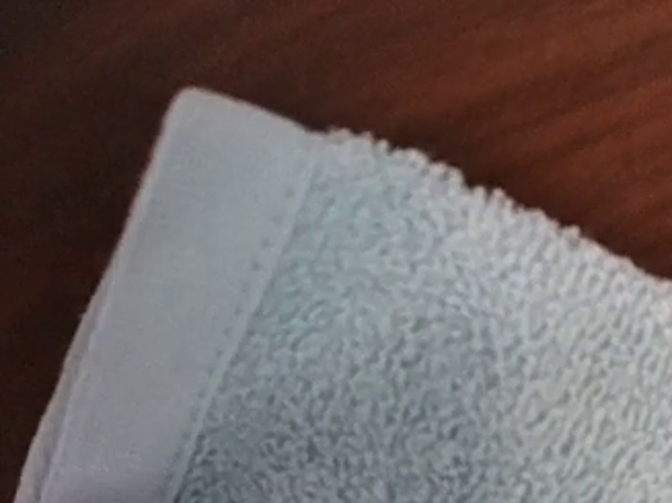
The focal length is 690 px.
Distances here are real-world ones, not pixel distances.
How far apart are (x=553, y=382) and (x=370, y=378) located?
0.075 feet

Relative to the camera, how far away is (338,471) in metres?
0.08

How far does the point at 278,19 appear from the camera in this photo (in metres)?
0.11

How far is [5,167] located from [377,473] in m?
0.08

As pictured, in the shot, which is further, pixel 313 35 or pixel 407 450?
pixel 313 35

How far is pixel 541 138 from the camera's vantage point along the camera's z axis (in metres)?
0.10

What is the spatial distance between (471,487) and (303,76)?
0.214 ft

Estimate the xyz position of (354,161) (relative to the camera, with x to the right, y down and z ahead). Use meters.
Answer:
(0.002, -0.012, 0.089)

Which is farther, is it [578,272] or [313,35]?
[313,35]

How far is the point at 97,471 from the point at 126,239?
0.110 ft

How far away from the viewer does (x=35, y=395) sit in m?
0.10

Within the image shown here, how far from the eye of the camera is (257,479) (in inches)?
3.34

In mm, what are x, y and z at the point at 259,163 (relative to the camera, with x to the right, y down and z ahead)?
(-10, -12, 93)

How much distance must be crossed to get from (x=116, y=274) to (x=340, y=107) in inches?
1.62

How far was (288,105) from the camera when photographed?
10.5 centimetres

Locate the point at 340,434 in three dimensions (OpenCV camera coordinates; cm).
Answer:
(0.0, 2.3, 8.4)

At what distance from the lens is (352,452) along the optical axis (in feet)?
0.27

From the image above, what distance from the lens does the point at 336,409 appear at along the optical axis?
0.277 ft

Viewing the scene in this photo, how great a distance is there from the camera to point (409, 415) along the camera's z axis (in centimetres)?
8.3

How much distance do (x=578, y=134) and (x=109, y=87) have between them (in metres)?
0.07

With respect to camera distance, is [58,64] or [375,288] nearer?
[375,288]
